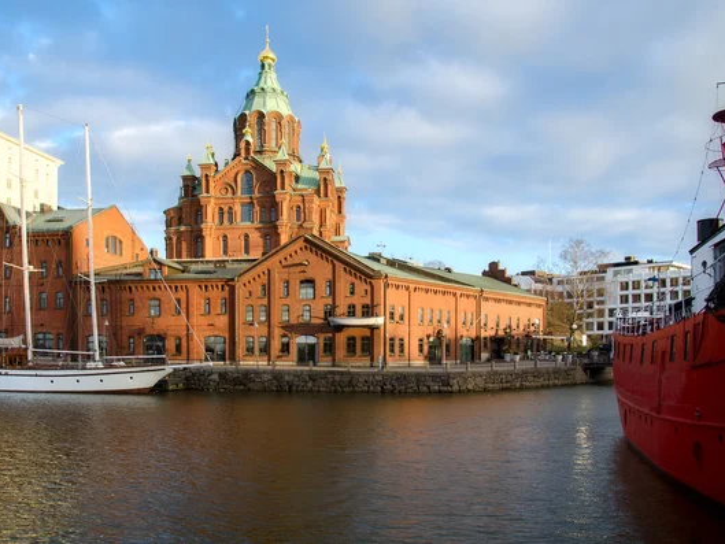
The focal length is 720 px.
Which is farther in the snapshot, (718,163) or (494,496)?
(718,163)

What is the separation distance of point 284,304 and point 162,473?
40.1m

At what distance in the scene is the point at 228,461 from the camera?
29947mm

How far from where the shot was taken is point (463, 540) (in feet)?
65.0

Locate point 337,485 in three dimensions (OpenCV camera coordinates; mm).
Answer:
(-879, 7612, 25733)

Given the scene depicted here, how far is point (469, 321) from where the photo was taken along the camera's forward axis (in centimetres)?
7701

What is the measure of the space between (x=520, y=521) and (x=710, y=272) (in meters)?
10.9

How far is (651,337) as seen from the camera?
91.1 feet

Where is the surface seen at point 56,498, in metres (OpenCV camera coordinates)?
(-10.26, 7.60, 24.27)

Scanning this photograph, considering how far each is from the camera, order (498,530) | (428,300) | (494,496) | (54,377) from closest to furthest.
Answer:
(498,530), (494,496), (54,377), (428,300)

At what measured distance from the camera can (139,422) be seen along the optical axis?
4046 cm

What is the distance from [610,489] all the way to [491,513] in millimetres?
5619

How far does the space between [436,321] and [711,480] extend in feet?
167

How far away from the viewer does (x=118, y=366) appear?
60.4 metres

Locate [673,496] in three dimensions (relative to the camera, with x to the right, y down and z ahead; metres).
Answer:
(10.22, 7.38, 23.76)

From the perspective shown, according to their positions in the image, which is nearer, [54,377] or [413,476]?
[413,476]

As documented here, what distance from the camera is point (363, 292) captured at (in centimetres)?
6494

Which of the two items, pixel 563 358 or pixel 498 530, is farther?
pixel 563 358

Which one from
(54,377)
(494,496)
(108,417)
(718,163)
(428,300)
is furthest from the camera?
(428,300)

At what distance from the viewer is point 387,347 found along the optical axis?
64.8m

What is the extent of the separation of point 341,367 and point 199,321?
15881 millimetres

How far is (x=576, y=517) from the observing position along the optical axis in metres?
22.1

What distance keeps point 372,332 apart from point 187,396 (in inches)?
694
